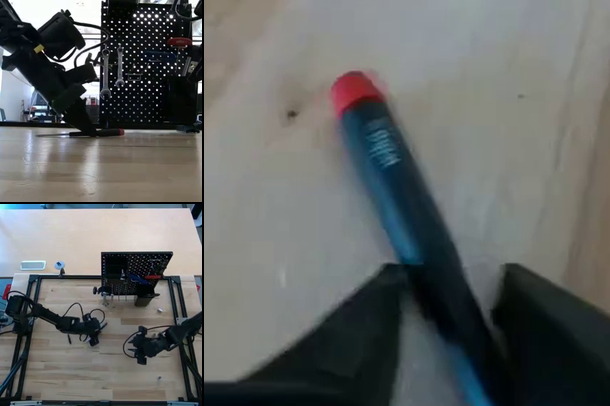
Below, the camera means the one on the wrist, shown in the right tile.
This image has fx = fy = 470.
The camera's distance to the point at (492, 0) is greater than its distance to the red end cap seen at (356, 90) by 2.1 cm.
The camera's distance to the point at (494, 97) is greater than its distance to the point at (542, 298) by 2.4 cm.
Taking depth into account, the red end cap seen at (356, 90) and the point at (216, 214) are 3.8 cm apart.
The camera is separated from the point at (423, 307) by 8.8 cm.
From the viewpoint of this photo, the point at (224, 230) is 9.5 cm away.
By my estimate, the point at (216, 214) is 9.6 cm from the camera.
